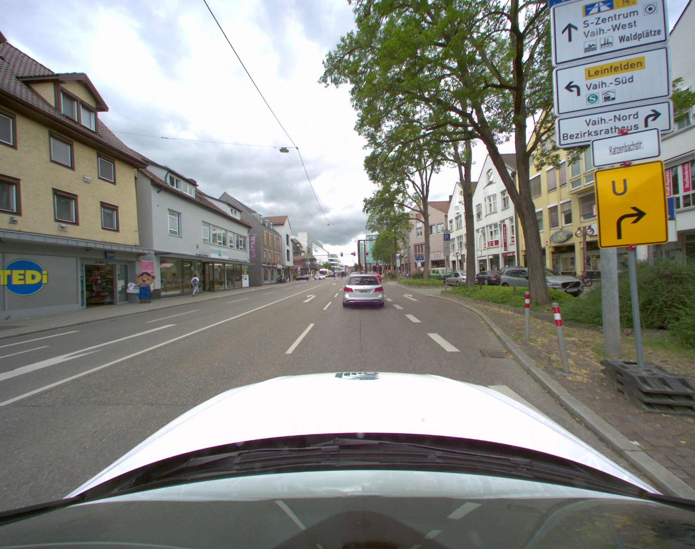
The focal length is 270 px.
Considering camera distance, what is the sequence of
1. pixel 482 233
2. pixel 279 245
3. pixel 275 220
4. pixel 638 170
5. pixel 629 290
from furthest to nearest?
pixel 275 220 → pixel 279 245 → pixel 482 233 → pixel 629 290 → pixel 638 170

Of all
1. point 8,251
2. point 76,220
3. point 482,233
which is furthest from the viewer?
point 482,233

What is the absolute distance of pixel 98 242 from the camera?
14.6 meters

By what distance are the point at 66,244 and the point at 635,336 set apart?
19531 mm

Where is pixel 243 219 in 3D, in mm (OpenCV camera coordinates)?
(-15250, -7939, 39216)

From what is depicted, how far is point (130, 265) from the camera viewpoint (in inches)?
665

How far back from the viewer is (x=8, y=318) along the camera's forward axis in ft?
35.3

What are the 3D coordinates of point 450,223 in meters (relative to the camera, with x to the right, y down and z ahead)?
(18.74, -9.09, 47.56)

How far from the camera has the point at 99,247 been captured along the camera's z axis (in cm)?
1372

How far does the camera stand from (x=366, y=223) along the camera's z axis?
48.4 m

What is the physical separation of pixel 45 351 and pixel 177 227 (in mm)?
17687

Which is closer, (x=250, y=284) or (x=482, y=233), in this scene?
(x=482, y=233)

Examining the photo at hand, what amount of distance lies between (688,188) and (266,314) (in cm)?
2246

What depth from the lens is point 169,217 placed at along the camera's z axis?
20.4 m

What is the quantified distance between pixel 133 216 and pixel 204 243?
26.5ft

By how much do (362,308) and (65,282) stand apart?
1410cm

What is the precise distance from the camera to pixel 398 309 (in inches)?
426

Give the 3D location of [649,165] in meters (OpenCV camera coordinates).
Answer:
(3.34, -1.19, 2.84)

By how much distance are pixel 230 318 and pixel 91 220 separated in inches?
453

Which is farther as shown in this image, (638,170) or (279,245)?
(279,245)

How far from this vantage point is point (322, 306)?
12189 millimetres

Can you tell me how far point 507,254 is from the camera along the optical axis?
3052cm

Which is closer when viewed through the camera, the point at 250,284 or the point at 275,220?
the point at 250,284
